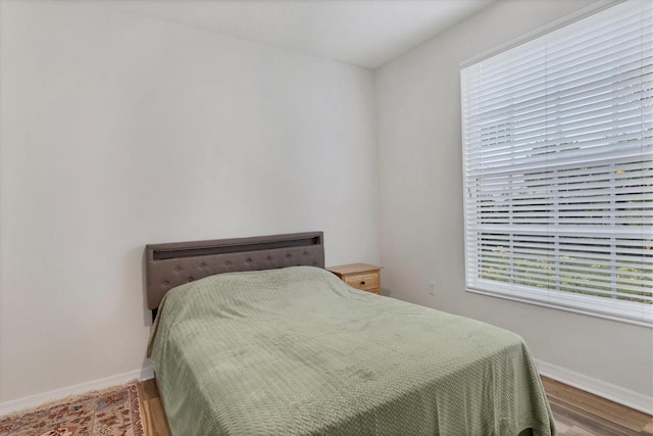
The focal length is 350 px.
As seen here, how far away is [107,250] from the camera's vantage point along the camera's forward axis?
245 centimetres

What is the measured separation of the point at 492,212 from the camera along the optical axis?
2.73 m

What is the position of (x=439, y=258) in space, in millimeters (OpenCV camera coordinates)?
(1014, 367, 3141)

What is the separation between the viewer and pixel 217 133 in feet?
9.37

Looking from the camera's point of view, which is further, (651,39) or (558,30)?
(558,30)

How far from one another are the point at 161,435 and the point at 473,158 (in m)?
2.83

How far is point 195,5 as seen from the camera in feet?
8.11

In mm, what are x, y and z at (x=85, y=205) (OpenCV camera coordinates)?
(-1643, -83, 2377)

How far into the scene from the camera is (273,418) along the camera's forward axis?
3.55ft

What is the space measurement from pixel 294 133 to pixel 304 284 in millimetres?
1412

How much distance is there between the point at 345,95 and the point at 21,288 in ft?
9.92

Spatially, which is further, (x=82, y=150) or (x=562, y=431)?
(x=82, y=150)

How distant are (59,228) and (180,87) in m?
1.31

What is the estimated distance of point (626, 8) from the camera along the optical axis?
6.58ft

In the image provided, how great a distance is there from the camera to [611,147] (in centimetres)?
208

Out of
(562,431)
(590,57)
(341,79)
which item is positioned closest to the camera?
(562,431)

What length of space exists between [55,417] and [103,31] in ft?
8.29

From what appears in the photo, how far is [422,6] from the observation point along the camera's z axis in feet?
8.46

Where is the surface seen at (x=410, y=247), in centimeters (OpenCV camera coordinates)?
(82, 29, 341)

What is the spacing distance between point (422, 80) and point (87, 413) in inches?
140

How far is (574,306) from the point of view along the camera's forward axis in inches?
88.5

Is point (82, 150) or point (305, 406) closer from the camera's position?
point (305, 406)

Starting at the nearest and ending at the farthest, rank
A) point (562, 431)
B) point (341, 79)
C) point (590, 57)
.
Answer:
point (562, 431)
point (590, 57)
point (341, 79)
